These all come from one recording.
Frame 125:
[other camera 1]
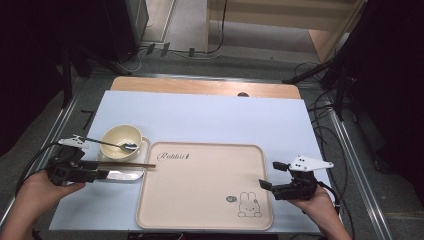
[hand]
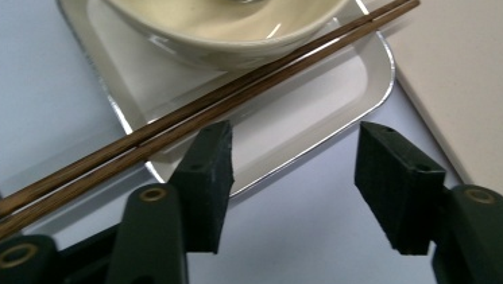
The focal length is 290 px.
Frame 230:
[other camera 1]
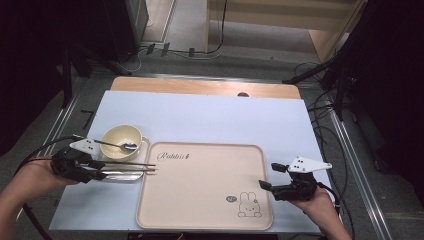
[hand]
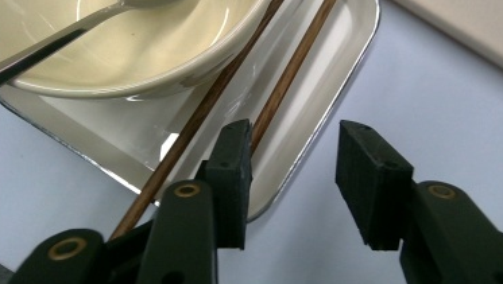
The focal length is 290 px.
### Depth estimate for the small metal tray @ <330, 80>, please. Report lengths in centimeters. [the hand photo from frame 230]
15 cm

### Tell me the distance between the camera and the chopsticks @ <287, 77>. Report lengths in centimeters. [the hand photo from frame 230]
15 cm

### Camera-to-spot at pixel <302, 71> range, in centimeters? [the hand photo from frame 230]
15 cm

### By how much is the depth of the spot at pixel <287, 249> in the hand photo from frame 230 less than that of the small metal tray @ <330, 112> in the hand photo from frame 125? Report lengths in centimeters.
3 cm

